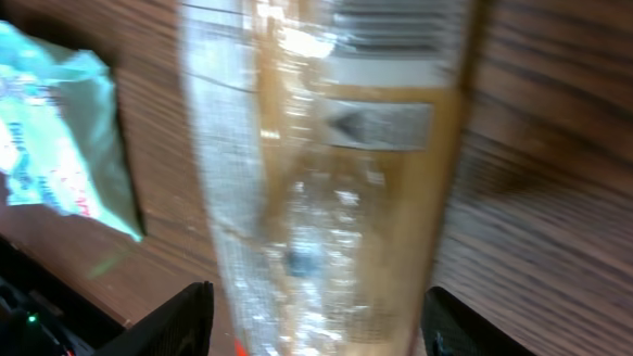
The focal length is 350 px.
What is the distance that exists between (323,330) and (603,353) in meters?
0.09

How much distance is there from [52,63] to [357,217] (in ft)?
0.44

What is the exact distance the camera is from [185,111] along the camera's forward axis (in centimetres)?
14.9

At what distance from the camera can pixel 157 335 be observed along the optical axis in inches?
2.61

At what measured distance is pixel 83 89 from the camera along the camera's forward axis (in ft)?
0.49

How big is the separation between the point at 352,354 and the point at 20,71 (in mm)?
168

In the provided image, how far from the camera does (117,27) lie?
143 millimetres

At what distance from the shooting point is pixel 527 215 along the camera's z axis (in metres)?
0.10

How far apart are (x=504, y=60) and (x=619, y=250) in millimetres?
61

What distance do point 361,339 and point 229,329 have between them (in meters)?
0.14

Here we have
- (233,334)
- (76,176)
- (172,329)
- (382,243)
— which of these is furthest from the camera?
(233,334)

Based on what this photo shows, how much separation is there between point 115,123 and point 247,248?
0.11 m

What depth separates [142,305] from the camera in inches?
11.31

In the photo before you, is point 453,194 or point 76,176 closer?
point 453,194

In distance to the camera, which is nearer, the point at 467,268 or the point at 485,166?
the point at 485,166

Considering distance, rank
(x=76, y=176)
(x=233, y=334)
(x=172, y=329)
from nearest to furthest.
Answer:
1. (x=172, y=329)
2. (x=76, y=176)
3. (x=233, y=334)

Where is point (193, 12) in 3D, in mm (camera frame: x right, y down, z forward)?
(-29, -39, 82)

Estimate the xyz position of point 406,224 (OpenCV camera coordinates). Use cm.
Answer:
(2.3, 1.2, 9.0)

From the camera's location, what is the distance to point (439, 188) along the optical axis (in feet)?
0.29

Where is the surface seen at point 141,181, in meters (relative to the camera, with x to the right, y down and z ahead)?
(-0.096, 0.002, 0.194)

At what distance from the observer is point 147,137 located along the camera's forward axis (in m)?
0.17

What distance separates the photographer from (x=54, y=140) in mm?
157

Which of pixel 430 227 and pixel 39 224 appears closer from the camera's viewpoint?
pixel 430 227
